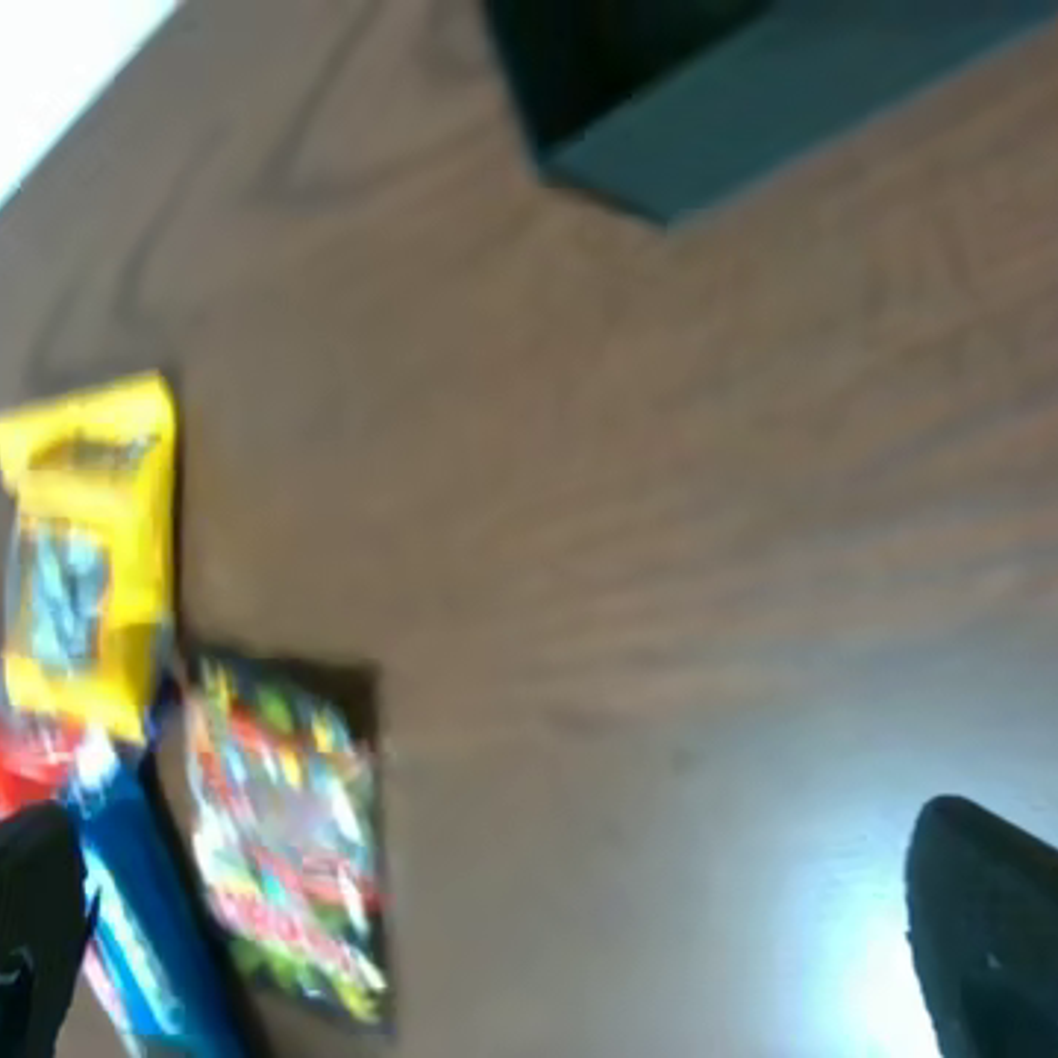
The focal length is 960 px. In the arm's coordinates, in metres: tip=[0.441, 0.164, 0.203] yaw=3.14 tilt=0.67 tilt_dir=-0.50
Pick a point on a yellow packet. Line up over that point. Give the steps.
Yellow packet: at (83, 442)
Going straight down, the gripper lands at: (919, 570)
Gap right in the picture ≈ -0.363 m
Gap up in the picture ≈ 0.026 m
Picture right, in the arm's axes = (cos(yaw), sin(yaw)) = (cos(3.14), sin(3.14)) = (-1.000, 0.002)
Picture up, in the arm's axes = (-sin(yaw), cos(yaw)) = (-0.002, -1.000)
Move = gap right · picture right + gap up · picture up = -0.363 · (-1.000, 0.002) + 0.026 · (-0.002, -1.000) = (0.363, -0.027) m
New position = tip + move = (0.441, 0.164) + (0.363, -0.027) = (0.804, 0.137) m
Length of the move = √(0.363² + (-0.027)²) = 0.364 m
Lined up to begin with (within 0.02 m)? 0.364 ≥ 0.02, so no
